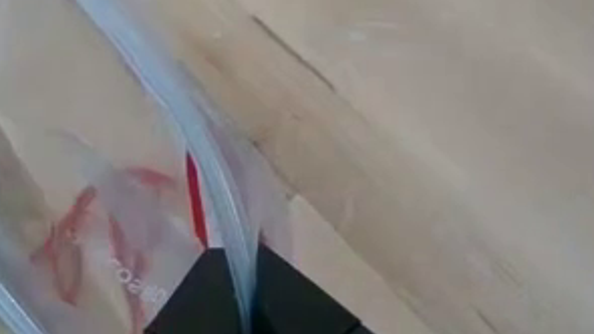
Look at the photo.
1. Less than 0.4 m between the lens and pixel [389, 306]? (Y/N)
Y
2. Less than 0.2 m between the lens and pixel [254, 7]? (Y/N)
N
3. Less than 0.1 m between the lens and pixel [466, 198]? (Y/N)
N
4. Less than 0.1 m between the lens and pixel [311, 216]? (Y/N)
N
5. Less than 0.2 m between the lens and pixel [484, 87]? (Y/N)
N
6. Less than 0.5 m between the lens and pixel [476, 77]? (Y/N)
Y
